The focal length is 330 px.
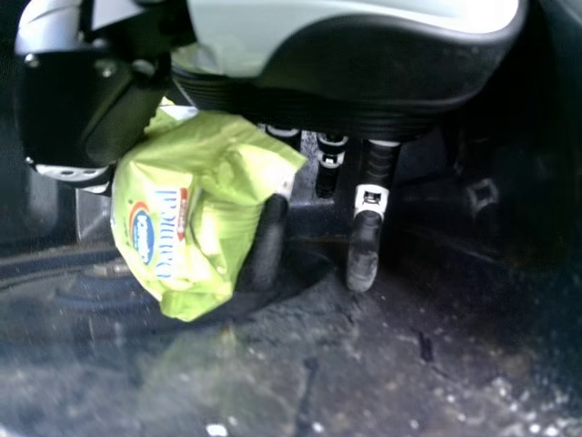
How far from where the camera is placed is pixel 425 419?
0.038m

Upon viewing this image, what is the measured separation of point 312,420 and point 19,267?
0.250 metres

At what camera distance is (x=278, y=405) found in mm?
47

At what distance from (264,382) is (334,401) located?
15 mm

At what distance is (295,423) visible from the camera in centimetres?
4.2

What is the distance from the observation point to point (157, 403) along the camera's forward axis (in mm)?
47

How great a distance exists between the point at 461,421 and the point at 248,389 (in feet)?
0.118

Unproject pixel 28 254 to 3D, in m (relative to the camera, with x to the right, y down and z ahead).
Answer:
(-0.222, 0.047, 0.208)

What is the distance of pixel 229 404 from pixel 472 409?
0.125 feet

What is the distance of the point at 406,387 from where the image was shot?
47mm

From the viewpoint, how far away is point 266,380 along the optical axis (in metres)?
0.056

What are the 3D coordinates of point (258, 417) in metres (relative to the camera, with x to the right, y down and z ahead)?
(-0.007, 0.034, 0.044)

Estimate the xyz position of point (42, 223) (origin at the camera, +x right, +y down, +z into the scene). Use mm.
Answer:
(-232, 24, 238)

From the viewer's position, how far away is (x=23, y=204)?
0.221 meters

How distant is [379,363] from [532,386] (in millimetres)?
29

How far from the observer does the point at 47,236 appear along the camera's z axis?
24.1cm

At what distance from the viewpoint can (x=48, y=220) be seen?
0.246m
